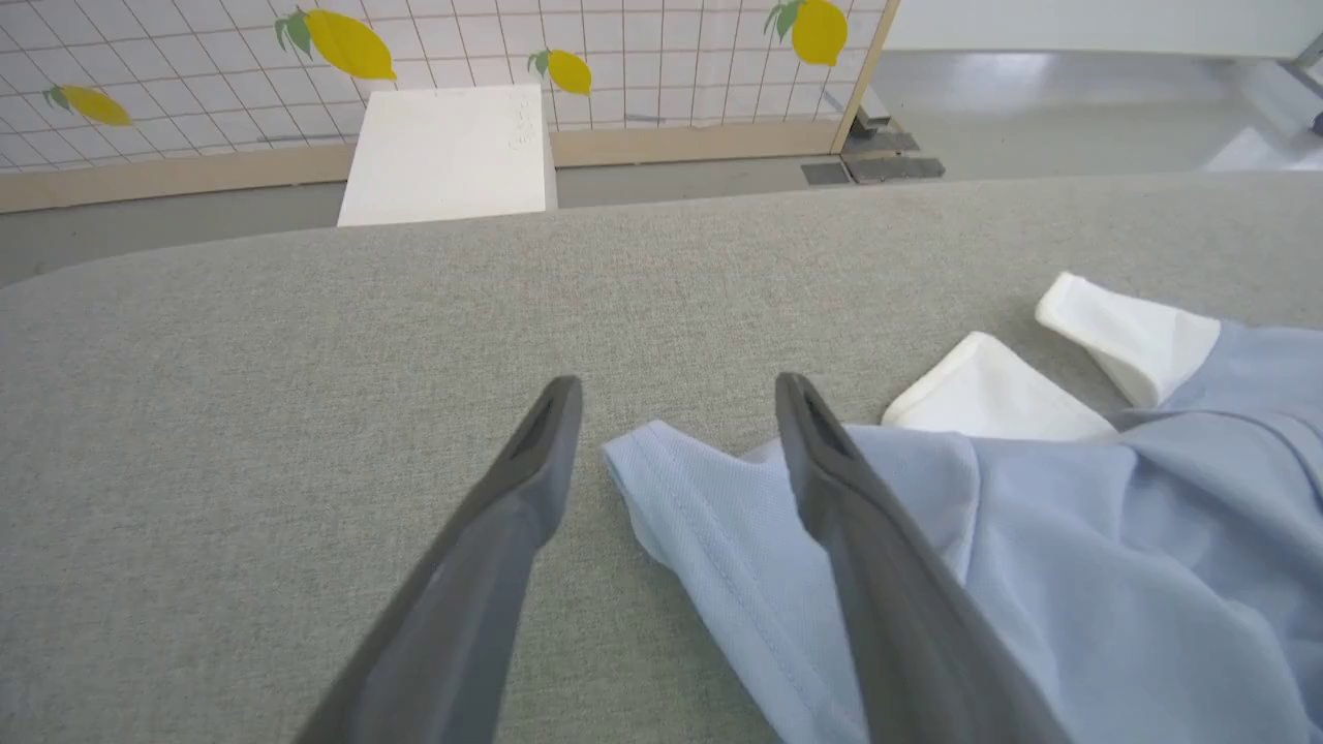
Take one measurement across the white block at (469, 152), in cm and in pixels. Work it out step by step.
Physical span ≈ 23.3 cm
Edges: (354, 158), (549, 149)
Apparent span = √((549 - 354)² + (158 - 149)²) = 195 px
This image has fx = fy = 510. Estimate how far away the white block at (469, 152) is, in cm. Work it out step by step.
Distance = focal length × physical span / apparent span = 510 × 23.3 / 195 = 60.9 cm
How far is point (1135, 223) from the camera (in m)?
0.286
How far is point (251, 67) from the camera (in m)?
0.598
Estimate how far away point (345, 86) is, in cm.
64.1
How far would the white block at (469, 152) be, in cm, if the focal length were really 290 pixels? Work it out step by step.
Distance = focal length × physical span / apparent span = 290 × 23.3 / 195 = 34.7 cm
